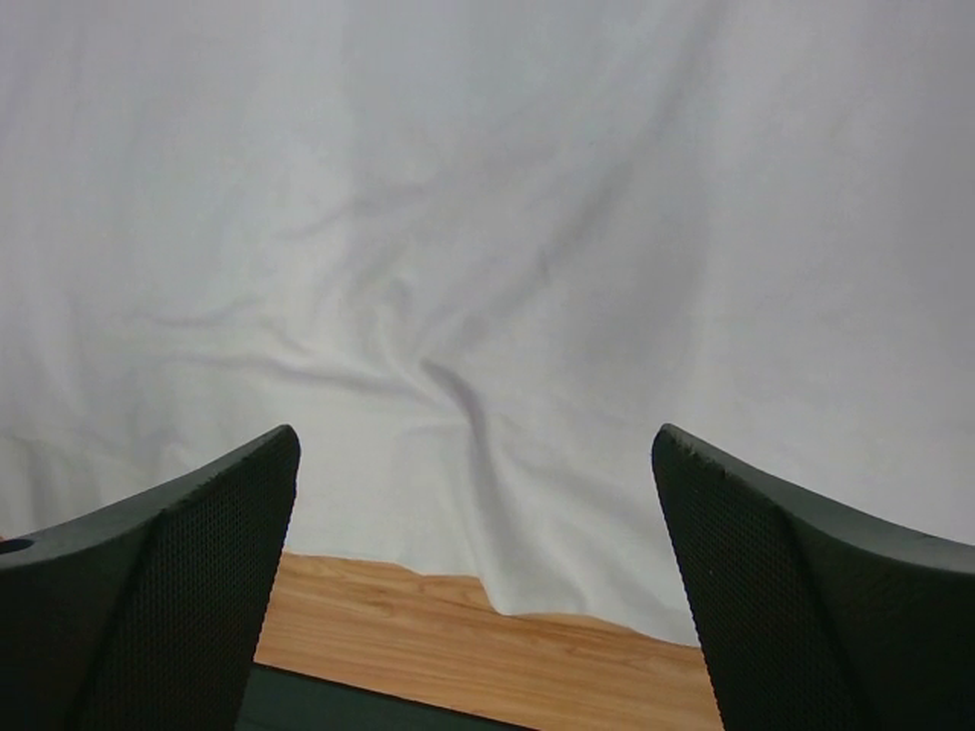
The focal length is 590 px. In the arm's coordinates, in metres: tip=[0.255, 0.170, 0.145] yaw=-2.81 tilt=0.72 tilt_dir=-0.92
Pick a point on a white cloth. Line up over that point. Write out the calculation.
White cloth: at (473, 239)
Going straight down, the gripper lands at: (554, 356)
Gap right in the image ~ -0.039 m
Gap up in the image ~ 0.054 m
Image right, in the arm's axes = (cos(yaw), sin(yaw)) = (cos(-2.81), sin(-2.81)) = (-0.946, -0.326)
Image up, in the arm's axes = (-sin(yaw), cos(yaw)) = (0.326, -0.946)
Move = gap right * image right + gap up * image up = -0.039 * (-0.946, -0.326) + 0.054 * (0.326, -0.946) = (0.054, -0.038) m
Goal = tip + move = (0.255, 0.170) + (0.054, -0.038) = (0.309, 0.132) m
Length of the move = sqrt(0.054**2 + (-0.038)**2) = 0.066 m
Lined up to begin with (within 0.02 m)? 0.066 >= 0.02, so no
